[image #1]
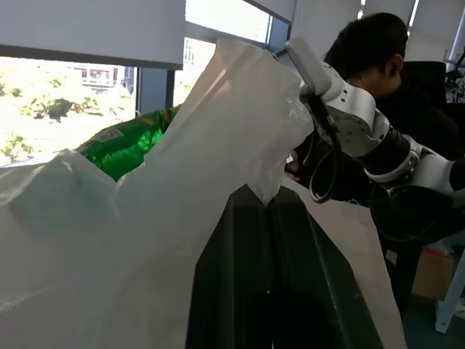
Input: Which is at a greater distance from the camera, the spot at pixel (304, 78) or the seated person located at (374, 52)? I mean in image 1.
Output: seated person located at (374, 52)
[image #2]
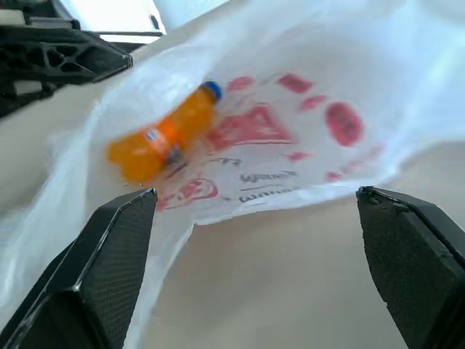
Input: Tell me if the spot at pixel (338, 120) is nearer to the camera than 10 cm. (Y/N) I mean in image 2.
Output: N
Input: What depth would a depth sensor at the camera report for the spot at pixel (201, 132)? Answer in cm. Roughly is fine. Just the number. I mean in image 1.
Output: 12
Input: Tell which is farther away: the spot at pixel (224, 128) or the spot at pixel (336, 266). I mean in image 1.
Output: spot at pixel (224, 128)
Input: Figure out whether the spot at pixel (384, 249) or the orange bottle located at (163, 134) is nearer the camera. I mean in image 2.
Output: spot at pixel (384, 249)
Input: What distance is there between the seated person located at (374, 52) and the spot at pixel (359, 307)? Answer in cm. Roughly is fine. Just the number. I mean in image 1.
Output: 94
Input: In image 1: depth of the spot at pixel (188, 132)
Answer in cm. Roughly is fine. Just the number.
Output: 13
